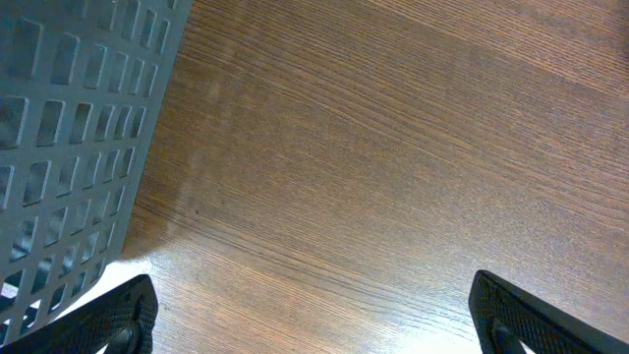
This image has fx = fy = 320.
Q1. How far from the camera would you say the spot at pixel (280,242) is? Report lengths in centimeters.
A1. About 32.9cm.

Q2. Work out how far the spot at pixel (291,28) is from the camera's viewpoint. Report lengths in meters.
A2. I'd say 0.301m.

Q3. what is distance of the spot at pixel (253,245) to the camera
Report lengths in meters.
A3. 0.332m or so.

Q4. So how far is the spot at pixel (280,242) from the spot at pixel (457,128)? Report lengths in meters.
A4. Looks like 0.206m.

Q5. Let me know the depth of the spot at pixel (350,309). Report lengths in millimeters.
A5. Around 332mm.

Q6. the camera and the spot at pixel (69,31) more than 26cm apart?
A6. no

